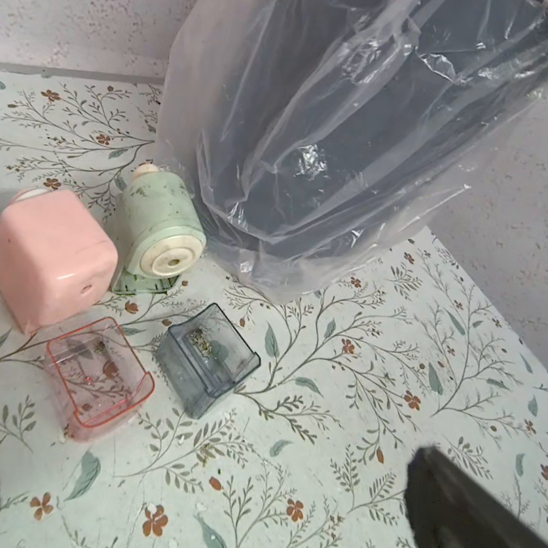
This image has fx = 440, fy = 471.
The grey-blue tray at (205,358) has a width of 0.07 m.
A straight line from the grey-blue tray at (205,358) to the pale green round sharpener at (161,228) would be 0.10 m long.
